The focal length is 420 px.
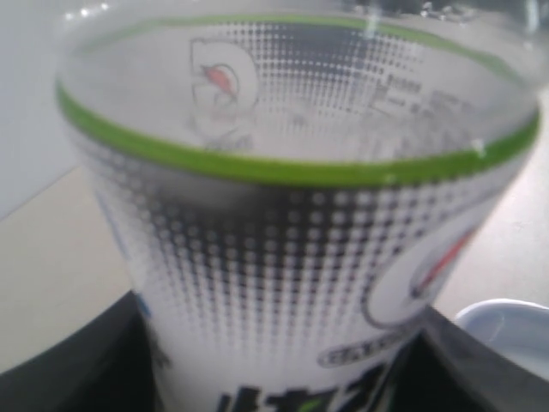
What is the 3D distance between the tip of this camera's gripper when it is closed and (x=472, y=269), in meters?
0.126

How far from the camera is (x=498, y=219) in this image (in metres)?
0.231

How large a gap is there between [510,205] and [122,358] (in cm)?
23.1

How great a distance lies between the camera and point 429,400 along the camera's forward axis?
75 mm

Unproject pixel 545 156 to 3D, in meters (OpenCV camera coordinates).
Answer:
(0.175, -0.020, 0.274)

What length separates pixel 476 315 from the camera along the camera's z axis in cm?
17.2

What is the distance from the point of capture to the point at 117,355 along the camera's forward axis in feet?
0.241

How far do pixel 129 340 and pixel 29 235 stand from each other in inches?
10.27

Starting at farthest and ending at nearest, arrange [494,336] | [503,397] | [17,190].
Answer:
[17,190] > [494,336] > [503,397]

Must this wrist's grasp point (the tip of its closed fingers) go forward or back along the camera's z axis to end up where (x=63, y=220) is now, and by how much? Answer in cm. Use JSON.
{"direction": "forward", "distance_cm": 18.8}

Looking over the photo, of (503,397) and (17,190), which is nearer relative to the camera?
(503,397)

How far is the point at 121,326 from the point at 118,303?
0.012 metres

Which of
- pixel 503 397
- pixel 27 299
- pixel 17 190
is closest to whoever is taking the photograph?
pixel 503 397

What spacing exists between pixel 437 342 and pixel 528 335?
0.370 ft

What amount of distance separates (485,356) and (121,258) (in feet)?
0.737

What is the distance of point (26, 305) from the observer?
0.238 meters

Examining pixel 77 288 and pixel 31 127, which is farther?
pixel 31 127

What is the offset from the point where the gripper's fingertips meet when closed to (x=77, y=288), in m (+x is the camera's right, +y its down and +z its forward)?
(-0.113, 0.026, 0.122)

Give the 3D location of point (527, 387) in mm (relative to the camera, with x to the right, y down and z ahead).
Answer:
(39, 31, 65)

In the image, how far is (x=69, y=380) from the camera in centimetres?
6.5

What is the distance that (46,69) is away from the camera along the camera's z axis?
13.38 inches

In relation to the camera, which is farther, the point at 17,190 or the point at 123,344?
the point at 17,190

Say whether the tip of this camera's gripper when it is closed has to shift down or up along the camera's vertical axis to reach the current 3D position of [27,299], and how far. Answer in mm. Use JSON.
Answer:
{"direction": "down", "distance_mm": 32}

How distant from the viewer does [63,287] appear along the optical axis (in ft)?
0.804

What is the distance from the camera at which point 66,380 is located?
0.065 metres

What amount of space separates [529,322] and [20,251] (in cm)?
29.2

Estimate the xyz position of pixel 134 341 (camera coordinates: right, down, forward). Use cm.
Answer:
(-2.6, 2.9, 8.1)
